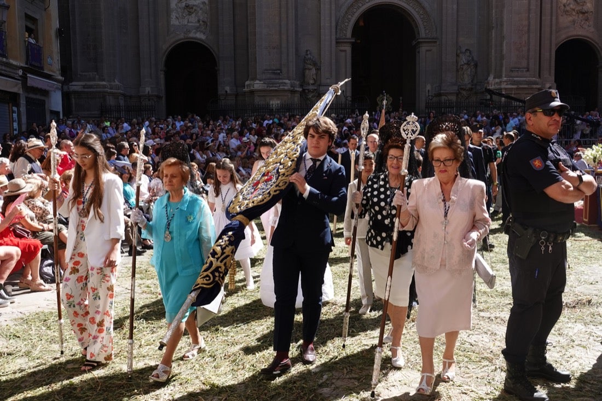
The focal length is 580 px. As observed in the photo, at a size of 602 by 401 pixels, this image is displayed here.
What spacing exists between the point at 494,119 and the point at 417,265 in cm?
2092

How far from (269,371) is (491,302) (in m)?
3.22

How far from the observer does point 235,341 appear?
5.75 meters

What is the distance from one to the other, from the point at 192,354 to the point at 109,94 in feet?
79.8

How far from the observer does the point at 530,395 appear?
14.0ft

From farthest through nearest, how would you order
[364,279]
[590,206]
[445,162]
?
[590,206]
[364,279]
[445,162]

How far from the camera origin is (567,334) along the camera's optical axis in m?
5.68

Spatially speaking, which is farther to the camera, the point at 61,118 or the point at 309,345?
the point at 61,118

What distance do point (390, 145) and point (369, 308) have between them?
2201 millimetres

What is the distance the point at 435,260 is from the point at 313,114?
1.77 metres

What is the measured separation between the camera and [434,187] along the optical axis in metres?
4.37

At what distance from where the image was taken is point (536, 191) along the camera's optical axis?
4.28 metres

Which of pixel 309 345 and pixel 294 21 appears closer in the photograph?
pixel 309 345

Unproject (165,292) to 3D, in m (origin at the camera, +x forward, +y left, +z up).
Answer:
(4.97, 1.16, -0.79)

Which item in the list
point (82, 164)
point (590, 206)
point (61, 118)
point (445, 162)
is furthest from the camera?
point (61, 118)

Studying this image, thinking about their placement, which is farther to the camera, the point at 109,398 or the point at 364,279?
the point at 364,279

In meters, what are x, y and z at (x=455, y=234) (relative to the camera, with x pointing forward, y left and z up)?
(4.27, -1.14, -0.25)

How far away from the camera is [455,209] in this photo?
4.26 meters

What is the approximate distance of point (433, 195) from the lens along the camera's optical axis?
4355 millimetres

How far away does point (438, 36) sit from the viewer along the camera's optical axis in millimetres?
29625

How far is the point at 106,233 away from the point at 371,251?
238cm

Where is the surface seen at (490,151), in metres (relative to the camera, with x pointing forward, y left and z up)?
(10.31, -3.36, 0.88)

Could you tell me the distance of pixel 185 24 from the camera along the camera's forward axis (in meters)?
29.2
